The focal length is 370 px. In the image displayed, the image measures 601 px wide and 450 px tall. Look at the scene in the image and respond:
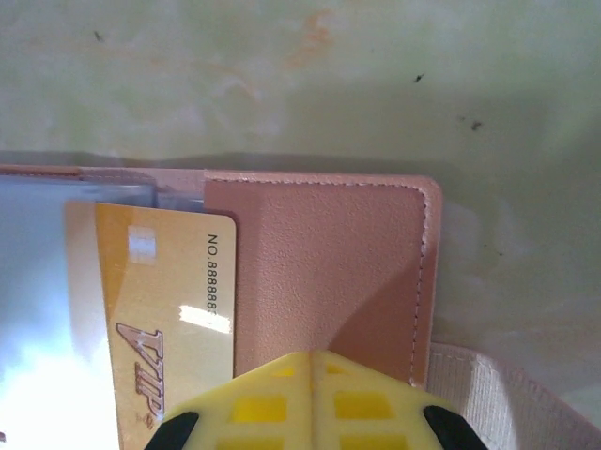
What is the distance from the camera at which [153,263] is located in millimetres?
103

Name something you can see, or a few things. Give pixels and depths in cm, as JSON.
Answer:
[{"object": "card holder", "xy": [320, 281], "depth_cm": 9.4}, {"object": "gold card", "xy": [160, 310], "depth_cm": 10.5}]

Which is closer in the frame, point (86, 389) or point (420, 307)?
point (420, 307)

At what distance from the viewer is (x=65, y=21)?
10.8 cm

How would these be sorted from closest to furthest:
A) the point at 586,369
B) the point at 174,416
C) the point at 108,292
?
the point at 174,416
the point at 586,369
the point at 108,292

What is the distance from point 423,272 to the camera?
8.8cm

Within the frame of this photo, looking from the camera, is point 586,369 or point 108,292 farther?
point 108,292

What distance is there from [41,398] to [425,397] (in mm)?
131

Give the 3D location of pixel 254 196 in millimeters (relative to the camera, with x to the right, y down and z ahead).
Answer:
(-13, -8, 96)

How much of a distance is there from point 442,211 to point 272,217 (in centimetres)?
4.2

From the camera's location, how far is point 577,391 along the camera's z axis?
8.5cm

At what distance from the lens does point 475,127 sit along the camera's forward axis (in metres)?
0.082

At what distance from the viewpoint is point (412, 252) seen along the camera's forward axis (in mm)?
88

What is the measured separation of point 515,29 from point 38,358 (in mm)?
166

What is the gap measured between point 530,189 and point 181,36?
96 millimetres

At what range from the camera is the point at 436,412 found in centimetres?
6.2

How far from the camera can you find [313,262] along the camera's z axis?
0.308 feet

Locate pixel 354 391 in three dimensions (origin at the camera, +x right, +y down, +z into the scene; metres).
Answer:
(0.010, 0.032, 0.071)
